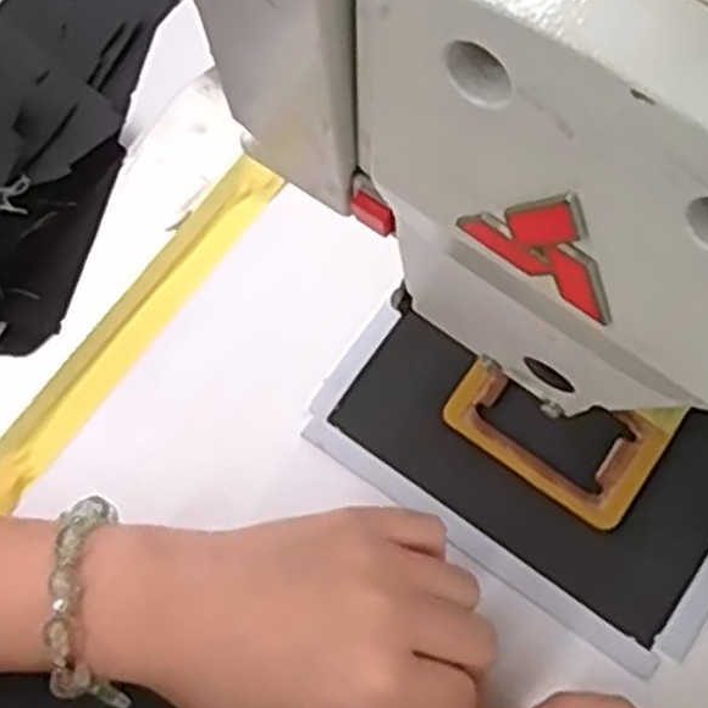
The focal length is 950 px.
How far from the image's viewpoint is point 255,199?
42.1 centimetres

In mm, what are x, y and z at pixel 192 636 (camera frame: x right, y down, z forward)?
(-51, 89, 306)

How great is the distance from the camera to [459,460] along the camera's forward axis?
38.5 cm

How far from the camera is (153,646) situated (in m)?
0.306

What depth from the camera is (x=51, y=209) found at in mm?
410

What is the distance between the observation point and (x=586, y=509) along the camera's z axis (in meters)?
0.376

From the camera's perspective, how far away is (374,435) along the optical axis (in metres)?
0.392

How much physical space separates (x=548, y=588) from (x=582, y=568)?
1.6 centimetres

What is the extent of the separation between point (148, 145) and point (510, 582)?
0.812 feet

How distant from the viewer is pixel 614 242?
7.19 inches

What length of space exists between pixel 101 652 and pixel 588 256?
8.18 inches

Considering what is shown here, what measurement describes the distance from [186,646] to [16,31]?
0.294 meters

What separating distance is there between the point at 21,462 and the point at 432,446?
6.62 inches

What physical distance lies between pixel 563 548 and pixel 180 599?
0.153m

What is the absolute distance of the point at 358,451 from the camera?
39.1cm

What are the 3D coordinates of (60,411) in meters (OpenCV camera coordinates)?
(-0.122, 0.024, 0.397)

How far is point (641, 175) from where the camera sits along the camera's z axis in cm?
16.2

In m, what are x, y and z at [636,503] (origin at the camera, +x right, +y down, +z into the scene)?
(0.111, 0.058, 0.377)
